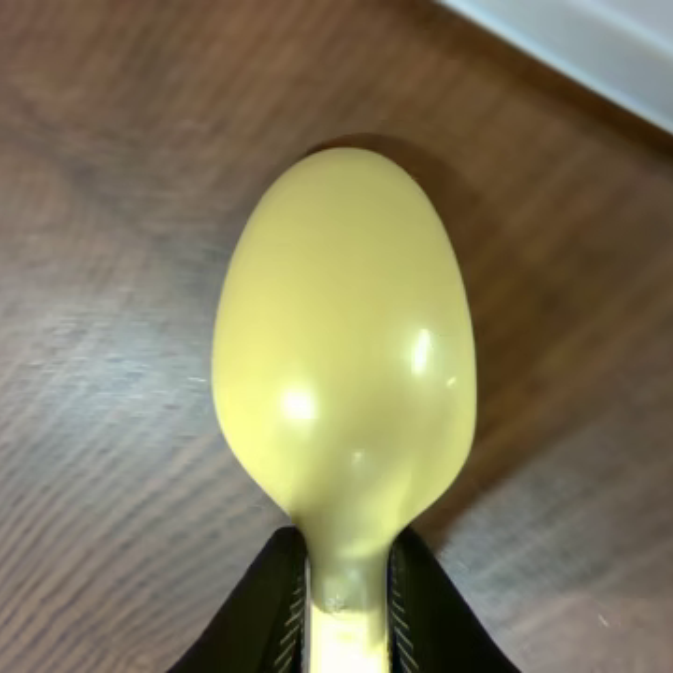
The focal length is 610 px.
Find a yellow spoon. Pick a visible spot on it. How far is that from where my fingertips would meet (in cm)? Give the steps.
Where the fingertips would meet: at (344, 557), depth ≈ 9.5 cm
Yellow spoon: at (344, 357), depth ≈ 7.2 cm
Forward = object depth − fingertip depth = 7.2 − 9.5 = -2.3 cm
Right of the fingertips ≈ 0.0 cm
Down from the fingertips ≈ -3.2 cm
Total distance = √(forward² + right² + down²) = √((-2.3)² + 0.0² + (-3.2)²) = 3.9 cm
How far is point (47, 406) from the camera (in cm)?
9.5
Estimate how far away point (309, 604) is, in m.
0.09
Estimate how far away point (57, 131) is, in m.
0.08
